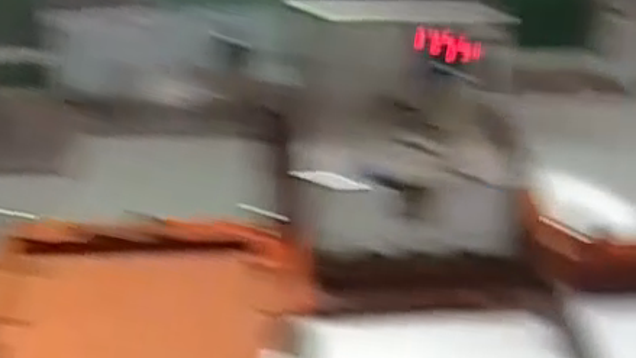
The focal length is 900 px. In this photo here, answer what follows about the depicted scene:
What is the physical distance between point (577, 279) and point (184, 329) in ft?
0.72

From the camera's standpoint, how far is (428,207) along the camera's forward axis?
52.7 cm

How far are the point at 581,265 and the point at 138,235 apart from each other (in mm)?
246

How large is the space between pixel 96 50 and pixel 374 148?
50.5 cm

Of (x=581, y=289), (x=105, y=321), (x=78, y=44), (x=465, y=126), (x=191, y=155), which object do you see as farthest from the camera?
(x=78, y=44)

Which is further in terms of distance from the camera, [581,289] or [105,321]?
[581,289]

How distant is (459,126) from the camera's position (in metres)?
0.57

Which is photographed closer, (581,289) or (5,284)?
(5,284)

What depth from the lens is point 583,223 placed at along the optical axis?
50.9cm

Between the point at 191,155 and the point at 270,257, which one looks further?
the point at 191,155

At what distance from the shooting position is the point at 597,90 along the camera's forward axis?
64.5 centimetres

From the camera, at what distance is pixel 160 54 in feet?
3.25

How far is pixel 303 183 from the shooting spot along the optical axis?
20.73 inches

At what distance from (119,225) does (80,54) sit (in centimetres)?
50.2

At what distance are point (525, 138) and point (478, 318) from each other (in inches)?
5.00

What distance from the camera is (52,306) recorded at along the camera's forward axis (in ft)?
1.50

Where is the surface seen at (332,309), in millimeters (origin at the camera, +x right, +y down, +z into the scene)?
(9, 77, 533)

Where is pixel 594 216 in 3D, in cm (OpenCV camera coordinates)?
(16.0, 2.2, 51.2)

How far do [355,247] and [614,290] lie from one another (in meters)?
0.15

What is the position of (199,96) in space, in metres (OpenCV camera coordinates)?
(-0.128, -0.089, 0.998)

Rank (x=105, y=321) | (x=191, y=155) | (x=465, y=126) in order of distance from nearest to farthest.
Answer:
(x=105, y=321), (x=465, y=126), (x=191, y=155)

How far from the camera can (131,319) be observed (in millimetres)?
459

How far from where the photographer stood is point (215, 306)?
473 mm
